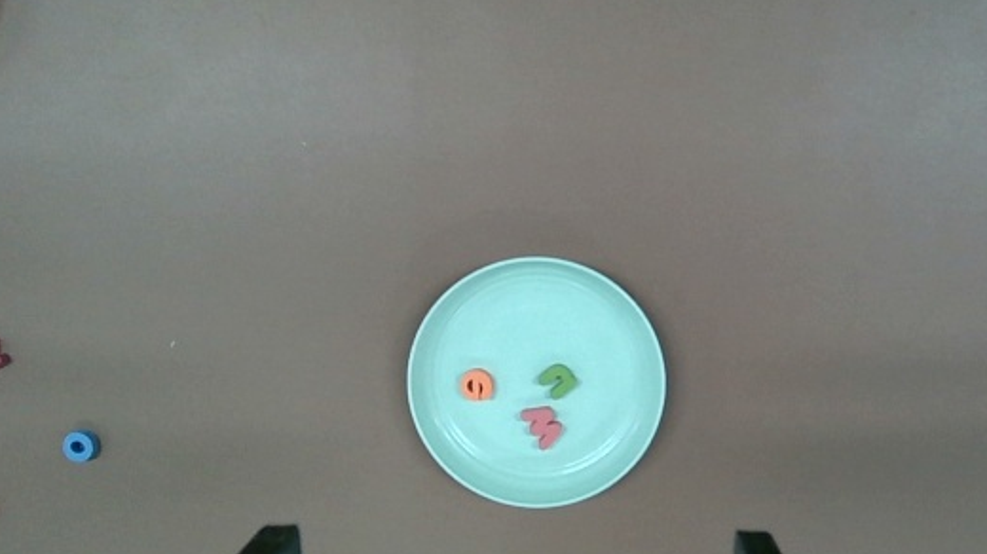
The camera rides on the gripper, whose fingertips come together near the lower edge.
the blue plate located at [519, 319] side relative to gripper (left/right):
Left.
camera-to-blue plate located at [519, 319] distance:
577 millimeters.
